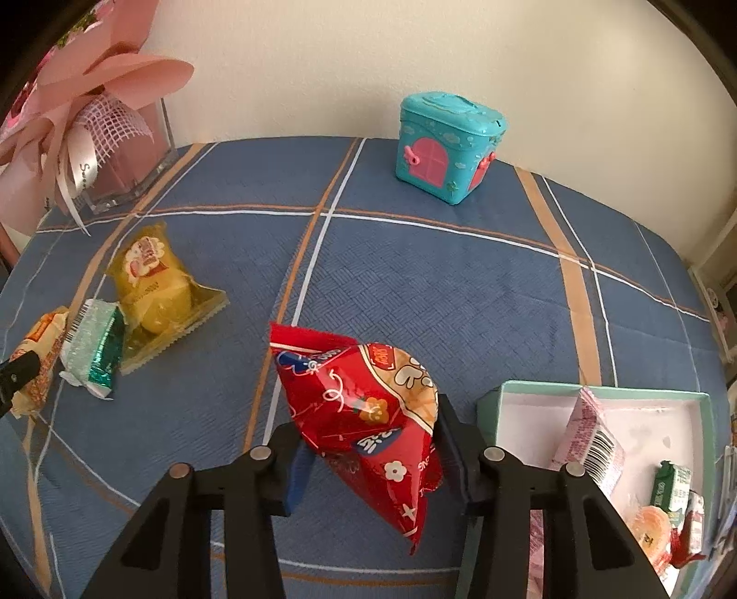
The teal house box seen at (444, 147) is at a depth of 0.185m.
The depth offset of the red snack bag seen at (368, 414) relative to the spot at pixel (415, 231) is -0.119m.
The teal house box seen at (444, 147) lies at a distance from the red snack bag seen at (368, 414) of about 0.203m.
